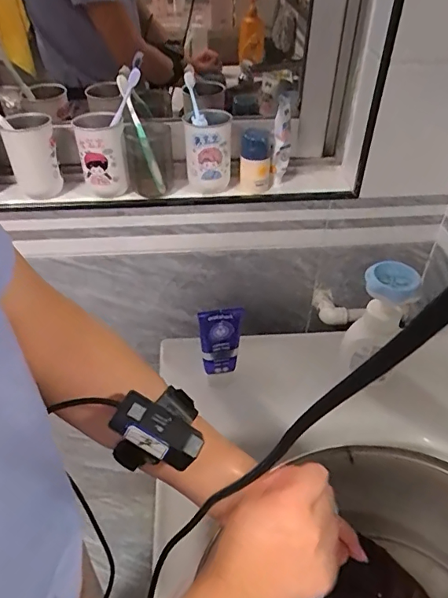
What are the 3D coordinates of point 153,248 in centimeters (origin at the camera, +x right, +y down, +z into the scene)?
(-12.6, -9.1, 82.3)

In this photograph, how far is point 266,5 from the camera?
233.1 cm

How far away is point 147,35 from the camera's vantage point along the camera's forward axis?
4.643 feet

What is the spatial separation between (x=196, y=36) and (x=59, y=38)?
1095mm

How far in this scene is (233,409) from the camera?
2.160 feet

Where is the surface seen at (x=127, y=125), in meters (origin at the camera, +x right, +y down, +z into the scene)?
(-0.158, -0.284, 0.752)

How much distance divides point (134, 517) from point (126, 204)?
978 mm

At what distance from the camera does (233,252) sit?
0.844 meters

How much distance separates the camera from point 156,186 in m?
0.766

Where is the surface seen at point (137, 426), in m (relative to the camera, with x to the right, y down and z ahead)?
(-0.065, 0.096, 0.344)

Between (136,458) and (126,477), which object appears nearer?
(136,458)

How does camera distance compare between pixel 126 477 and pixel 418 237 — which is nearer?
pixel 418 237

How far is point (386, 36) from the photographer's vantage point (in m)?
0.622

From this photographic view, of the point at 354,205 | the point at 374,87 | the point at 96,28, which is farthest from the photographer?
the point at 96,28

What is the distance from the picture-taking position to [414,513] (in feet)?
1.733

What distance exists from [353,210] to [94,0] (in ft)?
2.709

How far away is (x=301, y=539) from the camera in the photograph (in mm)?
319

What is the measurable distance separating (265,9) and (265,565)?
260.0 cm

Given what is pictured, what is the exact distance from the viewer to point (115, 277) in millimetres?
850

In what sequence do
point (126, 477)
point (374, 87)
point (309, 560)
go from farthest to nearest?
point (126, 477)
point (374, 87)
point (309, 560)

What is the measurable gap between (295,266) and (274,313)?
0.122 meters
